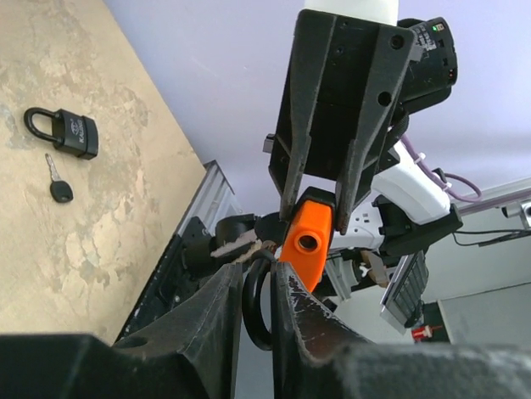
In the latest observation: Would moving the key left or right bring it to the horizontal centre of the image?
right
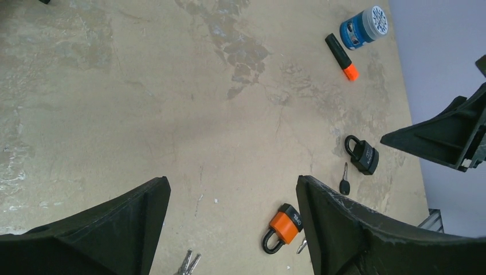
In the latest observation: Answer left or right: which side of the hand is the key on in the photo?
right
